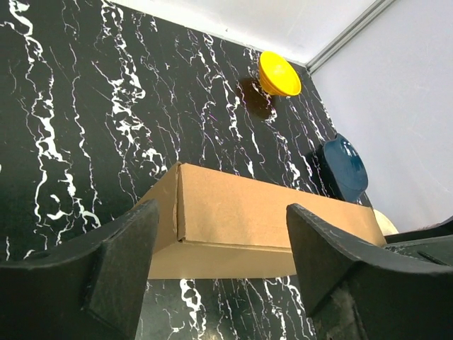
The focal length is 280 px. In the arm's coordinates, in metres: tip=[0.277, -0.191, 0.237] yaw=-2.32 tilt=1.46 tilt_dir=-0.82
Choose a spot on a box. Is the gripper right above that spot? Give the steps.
Box: at (222, 230)
Spot straight below the gripper: (188, 231)
Error right in the picture ≈ 0.026 m
Error up in the picture ≈ 0.006 m
Picture right, in the arm's axes = (cos(yaw), sin(yaw)) = (cos(-2.32), sin(-2.32)) = (-0.681, -0.732)
Picture up, in the arm's axes = (-sin(yaw), cos(yaw)) = (0.732, -0.681)
Move = error right × picture right + error up × picture up = 0.026 × (-0.681, -0.732) + 0.006 × (0.732, -0.681) = (-0.013, -0.023) m
Goal = tip + move = (0.277, -0.191) + (-0.013, -0.023) = (0.264, -0.214) m
Length of the move = √((-0.013)² + (-0.023)²) = 0.026 m
Lined up (within 0.02 m)? 0.026 ≥ 0.02, so no
